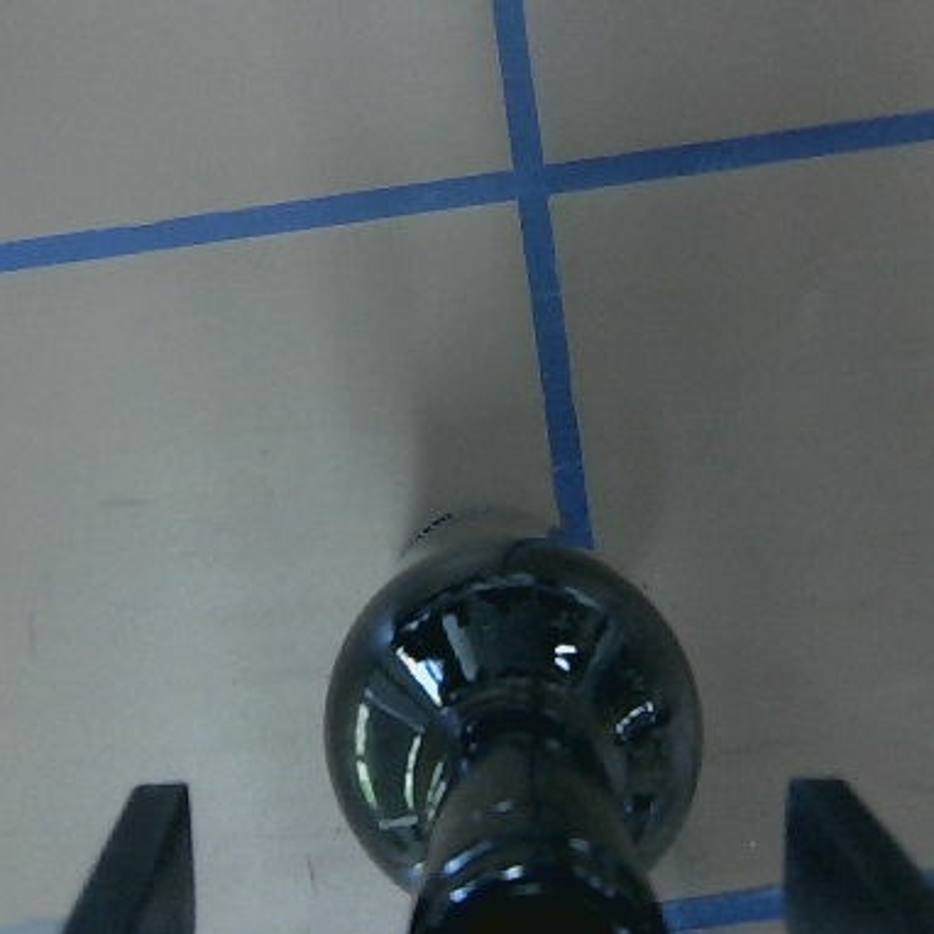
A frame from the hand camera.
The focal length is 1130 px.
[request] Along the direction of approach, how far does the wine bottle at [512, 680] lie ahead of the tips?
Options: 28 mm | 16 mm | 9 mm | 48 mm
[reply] 28 mm
